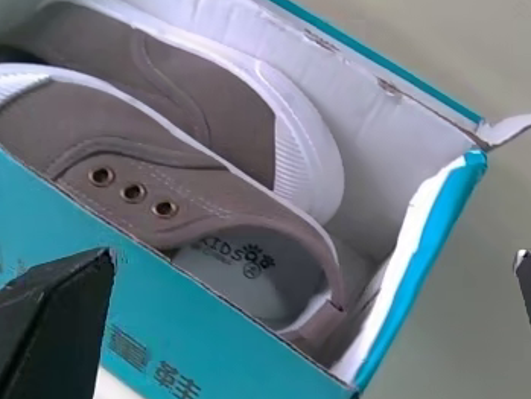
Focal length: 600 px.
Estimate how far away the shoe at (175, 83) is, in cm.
23.4
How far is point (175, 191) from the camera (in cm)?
18.9
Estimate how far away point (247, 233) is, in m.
0.21
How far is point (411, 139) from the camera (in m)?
0.22
